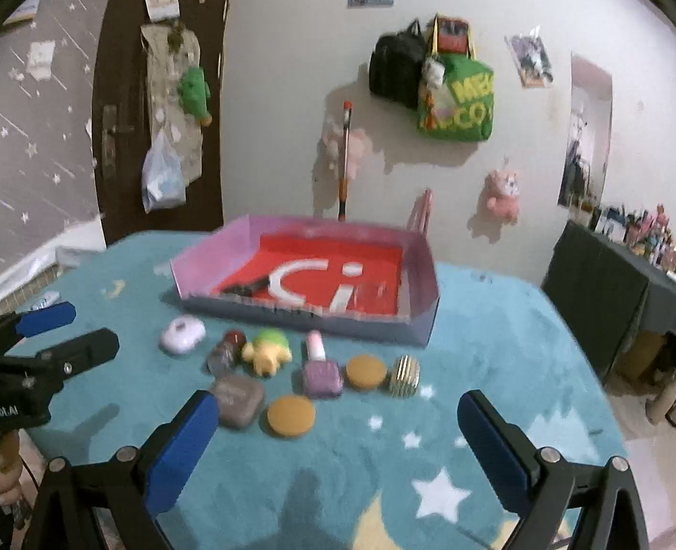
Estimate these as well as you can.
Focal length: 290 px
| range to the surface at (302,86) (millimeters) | 1180 |
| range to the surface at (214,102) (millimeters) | 1211 |
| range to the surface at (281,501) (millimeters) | 150 |
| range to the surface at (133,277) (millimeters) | 434 |
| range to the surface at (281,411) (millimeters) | 205 |
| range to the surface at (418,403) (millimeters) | 236 |
